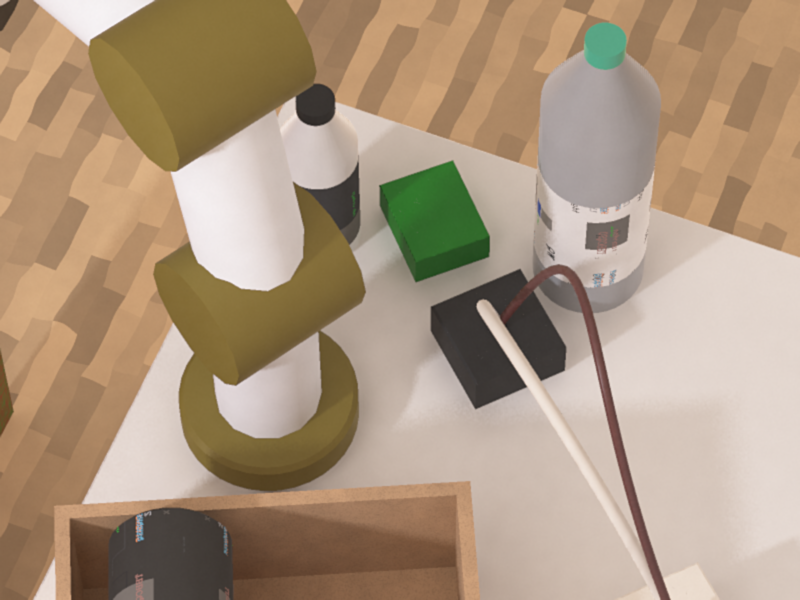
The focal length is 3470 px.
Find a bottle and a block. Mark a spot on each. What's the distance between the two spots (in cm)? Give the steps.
Bottle: pixel (595, 171), depth: about 253.6 cm
Block: pixel (434, 221), depth: about 271.9 cm
Difference in the image plane: about 12.0 cm
Depth difference = 271.9 - 253.6 = 18.3 cm
Straight-line distance = sqrt(difference in the image plane^2 + depth difference^2) = sqrt(12.0^2 + 18.3^2) = 21.9 cm
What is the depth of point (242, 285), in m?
2.440
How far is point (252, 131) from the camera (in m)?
2.335
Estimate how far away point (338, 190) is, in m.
2.649
